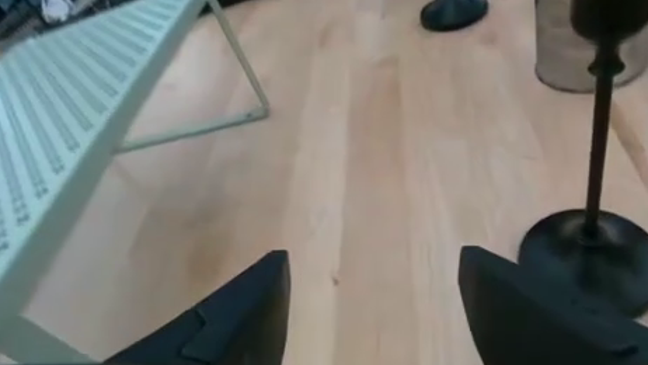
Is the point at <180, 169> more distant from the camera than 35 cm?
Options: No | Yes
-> Yes
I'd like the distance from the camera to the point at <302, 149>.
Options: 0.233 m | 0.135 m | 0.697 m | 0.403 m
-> 0.403 m
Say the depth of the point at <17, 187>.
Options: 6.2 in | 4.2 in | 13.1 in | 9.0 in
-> 9.0 in
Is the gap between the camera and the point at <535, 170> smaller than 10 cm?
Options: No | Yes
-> No
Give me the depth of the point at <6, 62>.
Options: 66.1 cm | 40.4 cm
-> 40.4 cm
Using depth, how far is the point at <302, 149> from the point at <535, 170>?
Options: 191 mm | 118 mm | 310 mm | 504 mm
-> 191 mm
